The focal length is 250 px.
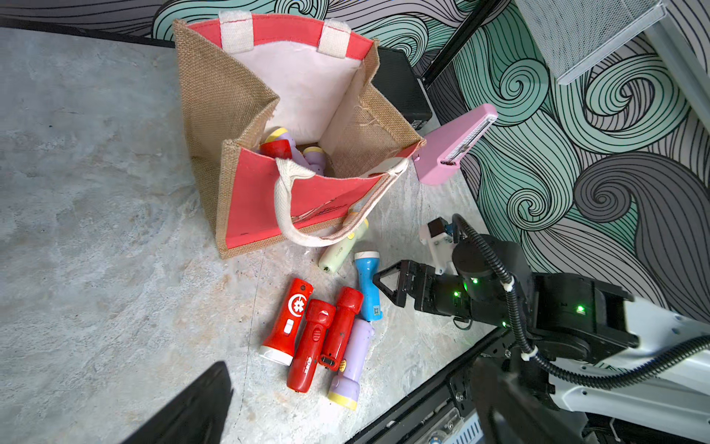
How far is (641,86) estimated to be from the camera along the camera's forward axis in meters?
0.501

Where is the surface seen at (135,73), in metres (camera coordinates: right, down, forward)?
(-0.367, -0.246, 0.424)

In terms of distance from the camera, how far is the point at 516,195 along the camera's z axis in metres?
0.714

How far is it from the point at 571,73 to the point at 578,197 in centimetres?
26.9

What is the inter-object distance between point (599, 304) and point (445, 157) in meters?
0.428

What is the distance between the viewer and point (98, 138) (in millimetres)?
370

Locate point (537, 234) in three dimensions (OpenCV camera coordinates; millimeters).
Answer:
(523, 22, 692)

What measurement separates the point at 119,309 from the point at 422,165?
2.078 feet

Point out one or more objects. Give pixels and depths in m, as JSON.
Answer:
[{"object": "red-and-tan jute tote bag", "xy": [254, 199], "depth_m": 0.278}]

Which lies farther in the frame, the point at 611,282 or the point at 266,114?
the point at 611,282

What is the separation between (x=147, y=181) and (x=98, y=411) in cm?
28.1

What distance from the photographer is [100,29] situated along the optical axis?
43.5 cm

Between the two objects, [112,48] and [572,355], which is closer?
[572,355]

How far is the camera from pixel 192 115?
0.314 m

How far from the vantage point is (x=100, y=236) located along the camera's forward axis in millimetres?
335

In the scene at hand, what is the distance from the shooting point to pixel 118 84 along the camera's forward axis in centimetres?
40.6

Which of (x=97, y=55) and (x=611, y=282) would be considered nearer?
(x=97, y=55)

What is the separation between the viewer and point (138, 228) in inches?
14.04
